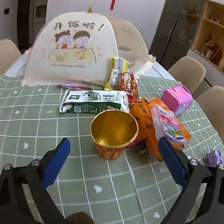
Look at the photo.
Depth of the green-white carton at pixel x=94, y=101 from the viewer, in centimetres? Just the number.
25.8

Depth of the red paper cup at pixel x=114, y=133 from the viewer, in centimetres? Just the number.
22.5

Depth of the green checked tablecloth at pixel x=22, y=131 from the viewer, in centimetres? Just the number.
19.9

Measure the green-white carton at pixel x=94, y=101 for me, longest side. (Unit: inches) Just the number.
6.6

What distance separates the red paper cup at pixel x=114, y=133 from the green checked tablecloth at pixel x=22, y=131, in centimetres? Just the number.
21.8

